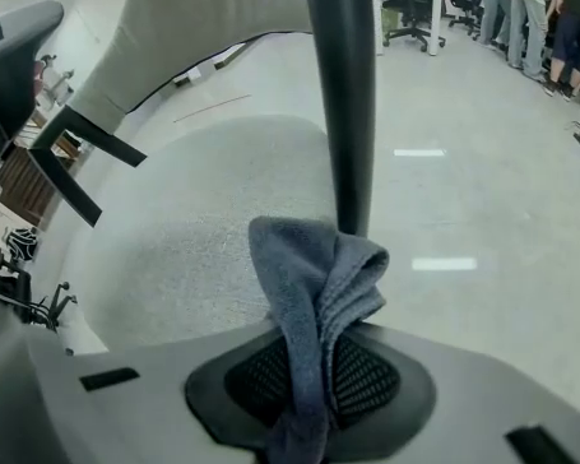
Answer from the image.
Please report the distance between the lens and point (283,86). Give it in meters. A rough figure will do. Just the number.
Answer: 1.3
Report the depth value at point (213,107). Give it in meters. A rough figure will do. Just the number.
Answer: 1.5
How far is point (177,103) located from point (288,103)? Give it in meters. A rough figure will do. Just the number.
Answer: 1.8
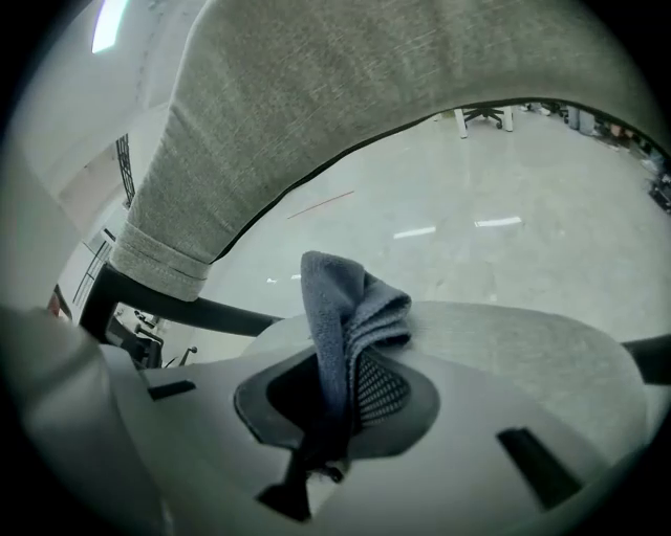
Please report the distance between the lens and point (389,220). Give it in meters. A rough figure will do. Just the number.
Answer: 0.9
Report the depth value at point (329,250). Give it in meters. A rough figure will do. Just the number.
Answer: 1.0
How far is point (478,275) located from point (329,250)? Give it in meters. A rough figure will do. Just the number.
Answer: 0.8
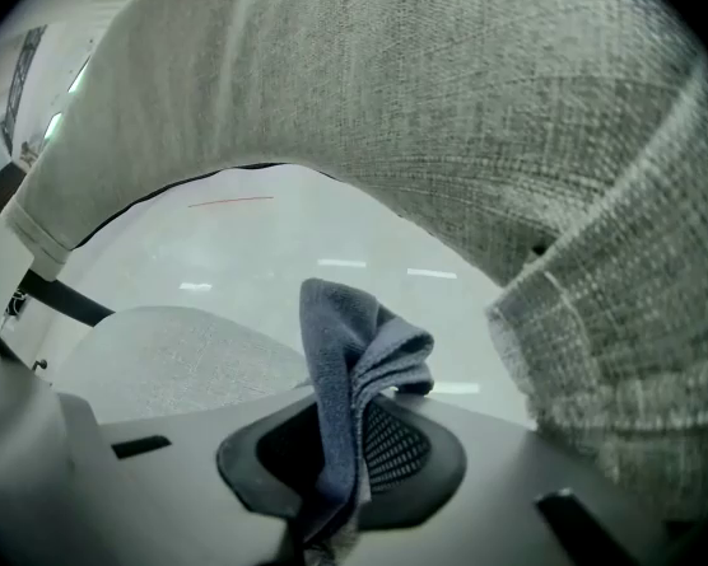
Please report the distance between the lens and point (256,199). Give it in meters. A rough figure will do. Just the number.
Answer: 1.3
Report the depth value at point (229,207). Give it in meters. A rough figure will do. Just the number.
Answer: 1.2
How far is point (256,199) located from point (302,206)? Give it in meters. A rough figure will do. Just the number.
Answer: 0.4
